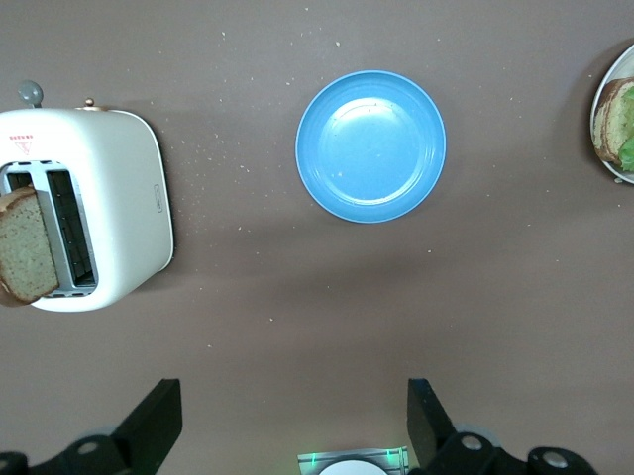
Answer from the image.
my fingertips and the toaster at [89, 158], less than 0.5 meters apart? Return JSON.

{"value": true}

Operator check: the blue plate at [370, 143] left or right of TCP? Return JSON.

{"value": "right"}

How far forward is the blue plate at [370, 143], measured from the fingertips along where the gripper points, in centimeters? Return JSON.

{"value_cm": 37.4}

